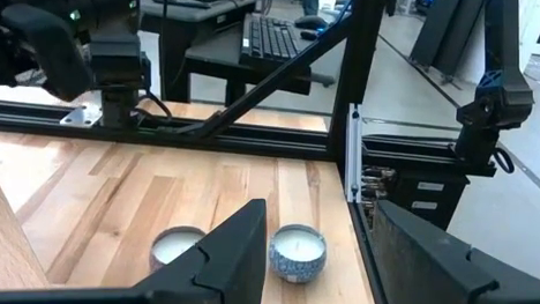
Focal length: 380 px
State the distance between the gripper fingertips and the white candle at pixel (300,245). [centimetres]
29.9 centimetres away.
